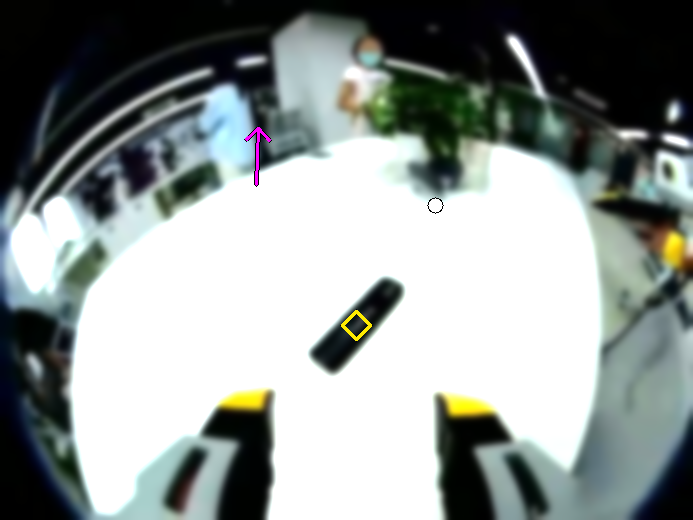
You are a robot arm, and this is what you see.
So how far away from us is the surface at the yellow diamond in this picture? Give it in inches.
10.4 in

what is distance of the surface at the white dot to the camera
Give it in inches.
19.2 in

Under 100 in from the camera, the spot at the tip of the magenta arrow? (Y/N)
Y

